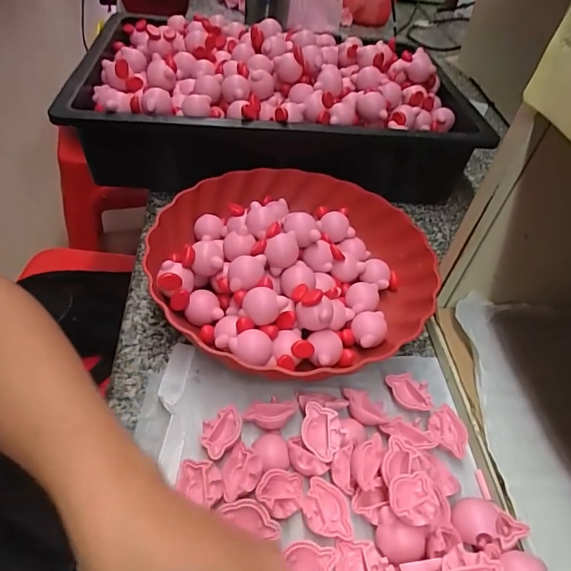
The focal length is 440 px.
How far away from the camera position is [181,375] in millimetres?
329

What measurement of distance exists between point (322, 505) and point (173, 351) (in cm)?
15.8

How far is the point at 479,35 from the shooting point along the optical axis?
886mm

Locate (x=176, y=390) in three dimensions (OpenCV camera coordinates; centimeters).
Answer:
(-7.9, 7.6, 32.0)

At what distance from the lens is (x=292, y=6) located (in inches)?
32.07

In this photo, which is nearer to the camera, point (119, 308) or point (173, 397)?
point (173, 397)

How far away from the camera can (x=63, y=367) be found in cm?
25.0

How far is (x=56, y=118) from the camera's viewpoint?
0.41m

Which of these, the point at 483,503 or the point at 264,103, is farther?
the point at 264,103

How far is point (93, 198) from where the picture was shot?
110.0 cm

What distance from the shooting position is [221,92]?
17.88 inches

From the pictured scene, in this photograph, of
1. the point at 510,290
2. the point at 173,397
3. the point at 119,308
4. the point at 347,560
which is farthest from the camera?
the point at 119,308

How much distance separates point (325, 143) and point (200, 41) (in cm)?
20.2

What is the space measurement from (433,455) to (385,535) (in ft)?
0.22

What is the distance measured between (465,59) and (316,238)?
0.77 metres

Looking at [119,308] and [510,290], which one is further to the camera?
[119,308]

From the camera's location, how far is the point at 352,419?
312 mm

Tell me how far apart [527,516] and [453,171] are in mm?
359

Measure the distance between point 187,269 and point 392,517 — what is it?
22.4cm

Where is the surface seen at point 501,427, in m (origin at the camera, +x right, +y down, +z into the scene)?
(0.155, 0.102, 0.315)

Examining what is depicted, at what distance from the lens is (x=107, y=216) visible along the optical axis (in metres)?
1.51

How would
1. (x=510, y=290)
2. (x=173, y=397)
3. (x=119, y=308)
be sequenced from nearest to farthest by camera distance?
1. (x=173, y=397)
2. (x=510, y=290)
3. (x=119, y=308)

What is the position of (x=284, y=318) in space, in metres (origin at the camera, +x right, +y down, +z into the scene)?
(-0.001, 0.026, 0.339)
